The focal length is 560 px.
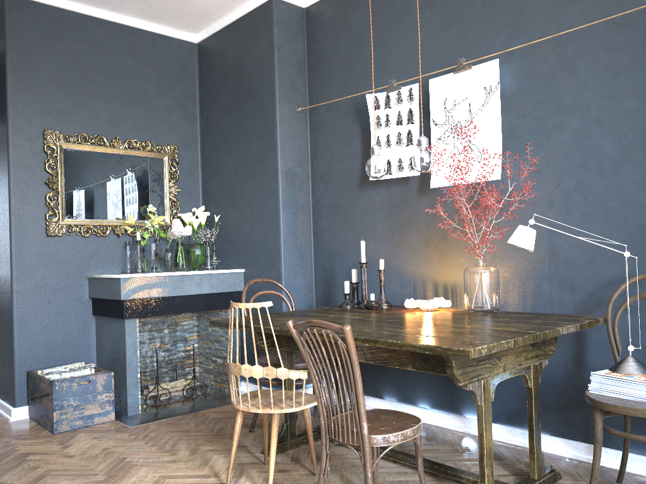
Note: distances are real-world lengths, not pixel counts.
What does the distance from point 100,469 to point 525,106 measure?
289cm

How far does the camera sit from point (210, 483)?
2614mm

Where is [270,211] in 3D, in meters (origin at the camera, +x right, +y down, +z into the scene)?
(-0.38, -0.29, 4.13)

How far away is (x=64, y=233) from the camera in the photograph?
4.09 m

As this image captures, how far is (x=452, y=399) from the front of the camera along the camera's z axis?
10.9ft

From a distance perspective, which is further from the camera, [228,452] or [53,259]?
[53,259]

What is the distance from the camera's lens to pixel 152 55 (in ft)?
15.1

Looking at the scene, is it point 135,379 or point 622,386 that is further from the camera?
point 135,379

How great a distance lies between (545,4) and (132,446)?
327cm

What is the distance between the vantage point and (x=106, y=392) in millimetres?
3673

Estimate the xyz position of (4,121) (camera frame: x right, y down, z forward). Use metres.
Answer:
(-2.24, -0.91, 3.93)

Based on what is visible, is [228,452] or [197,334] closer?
[228,452]

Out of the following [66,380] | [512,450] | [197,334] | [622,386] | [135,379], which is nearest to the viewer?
[622,386]

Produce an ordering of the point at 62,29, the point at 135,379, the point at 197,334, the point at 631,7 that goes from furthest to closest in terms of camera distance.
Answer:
the point at 197,334 → the point at 62,29 → the point at 135,379 → the point at 631,7

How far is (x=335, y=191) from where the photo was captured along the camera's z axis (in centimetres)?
405

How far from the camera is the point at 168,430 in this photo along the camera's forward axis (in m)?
3.46

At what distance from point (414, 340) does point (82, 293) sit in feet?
9.90

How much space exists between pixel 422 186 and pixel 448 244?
1.33 ft

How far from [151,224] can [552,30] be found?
3149mm

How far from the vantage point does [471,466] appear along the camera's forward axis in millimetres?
2712

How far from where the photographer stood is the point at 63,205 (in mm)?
4064

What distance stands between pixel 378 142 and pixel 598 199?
1.40 meters

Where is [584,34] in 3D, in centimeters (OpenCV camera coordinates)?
(128, -106, 273)
